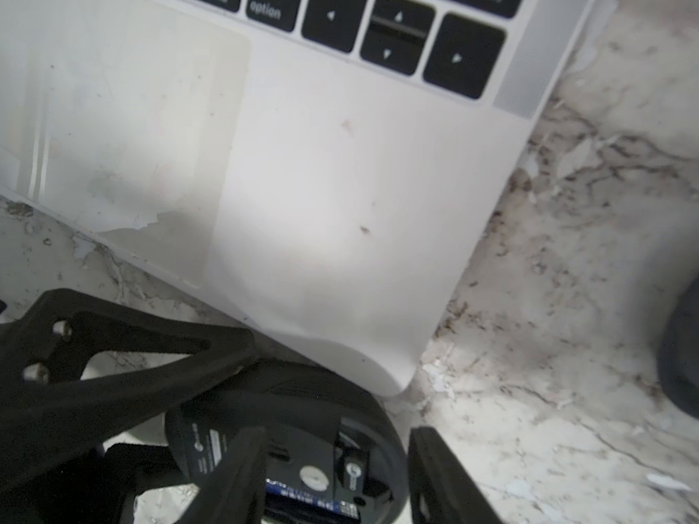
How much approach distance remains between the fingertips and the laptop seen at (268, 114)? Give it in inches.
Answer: 2.3in forward.
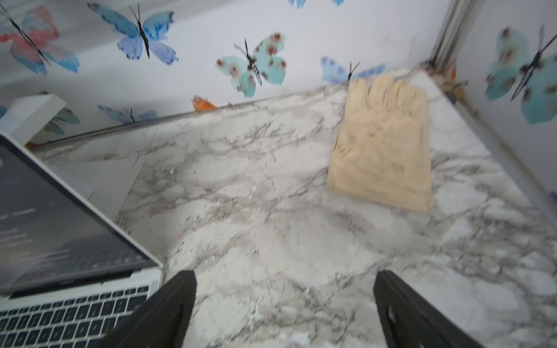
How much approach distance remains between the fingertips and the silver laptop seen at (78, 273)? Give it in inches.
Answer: 4.8in forward.
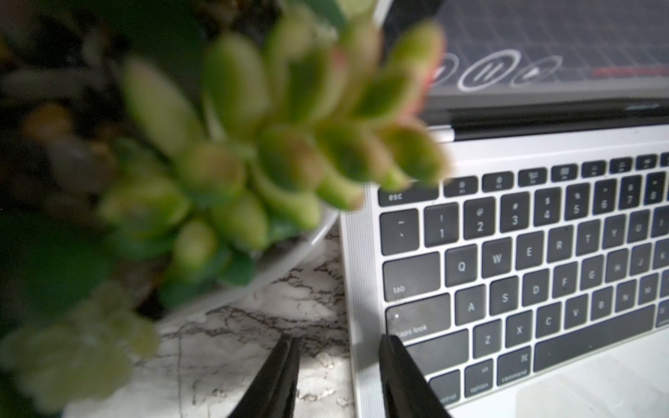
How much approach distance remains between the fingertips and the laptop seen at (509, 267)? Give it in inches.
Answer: 1.1in forward.
